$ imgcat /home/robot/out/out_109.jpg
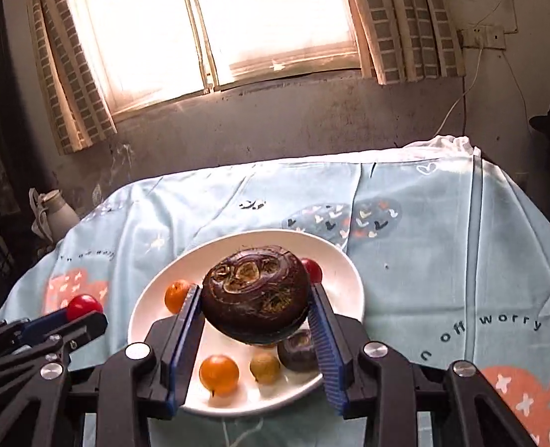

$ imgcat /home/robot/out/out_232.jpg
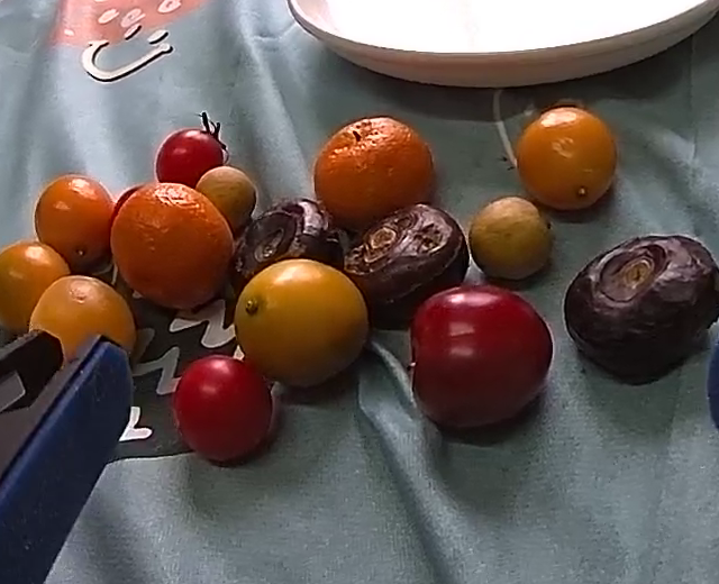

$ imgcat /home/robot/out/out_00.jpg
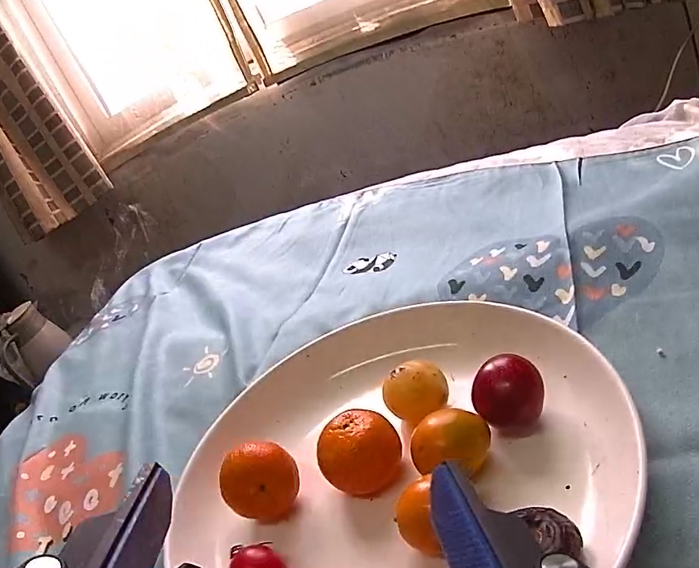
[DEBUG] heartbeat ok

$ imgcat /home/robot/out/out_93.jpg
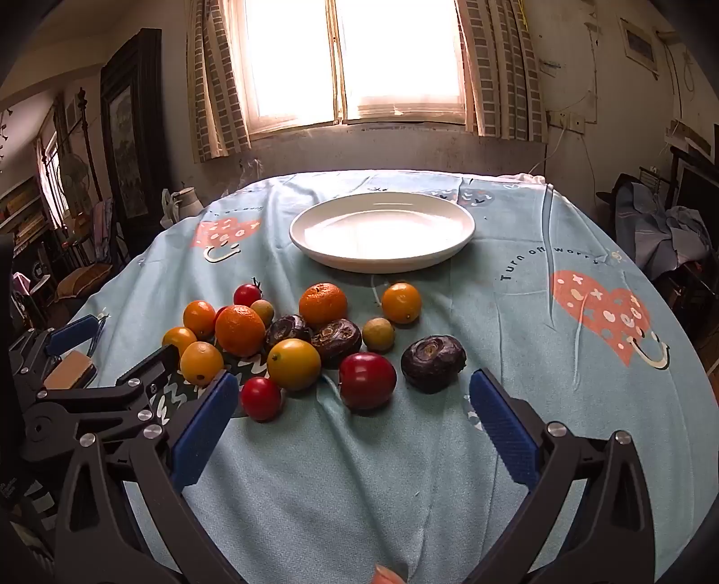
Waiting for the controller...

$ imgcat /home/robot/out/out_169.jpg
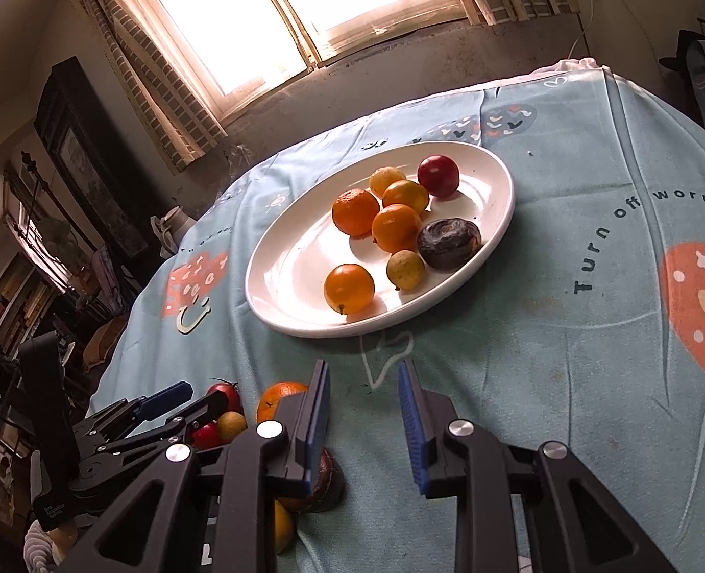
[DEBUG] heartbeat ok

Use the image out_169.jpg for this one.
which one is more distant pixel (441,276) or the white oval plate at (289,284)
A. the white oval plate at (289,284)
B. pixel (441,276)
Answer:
A. the white oval plate at (289,284)
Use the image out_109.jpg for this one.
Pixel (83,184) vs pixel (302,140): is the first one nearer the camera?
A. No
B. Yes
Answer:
A. No
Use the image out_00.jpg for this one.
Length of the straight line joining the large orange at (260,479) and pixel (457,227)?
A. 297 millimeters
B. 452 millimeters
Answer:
A. 297 millimeters
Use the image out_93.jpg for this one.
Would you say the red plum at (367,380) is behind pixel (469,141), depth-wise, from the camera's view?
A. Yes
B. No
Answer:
B. No
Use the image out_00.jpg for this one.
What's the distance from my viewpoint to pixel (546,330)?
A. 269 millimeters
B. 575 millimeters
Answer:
A. 269 millimeters
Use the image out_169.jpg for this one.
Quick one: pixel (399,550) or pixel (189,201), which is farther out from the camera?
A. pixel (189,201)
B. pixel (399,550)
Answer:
A. pixel (189,201)
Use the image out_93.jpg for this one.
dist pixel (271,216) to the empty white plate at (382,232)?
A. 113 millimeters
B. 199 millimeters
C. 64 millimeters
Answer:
B. 199 millimeters
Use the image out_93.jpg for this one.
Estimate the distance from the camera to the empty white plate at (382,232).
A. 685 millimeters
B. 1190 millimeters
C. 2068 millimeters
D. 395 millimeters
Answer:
D. 395 millimeters
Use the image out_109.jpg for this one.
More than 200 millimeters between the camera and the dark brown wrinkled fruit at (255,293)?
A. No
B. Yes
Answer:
A. No
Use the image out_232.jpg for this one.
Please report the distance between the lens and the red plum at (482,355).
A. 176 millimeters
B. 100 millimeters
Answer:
A. 176 millimeters
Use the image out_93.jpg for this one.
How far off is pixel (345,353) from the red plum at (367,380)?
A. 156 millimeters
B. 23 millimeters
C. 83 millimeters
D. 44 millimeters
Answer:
D. 44 millimeters
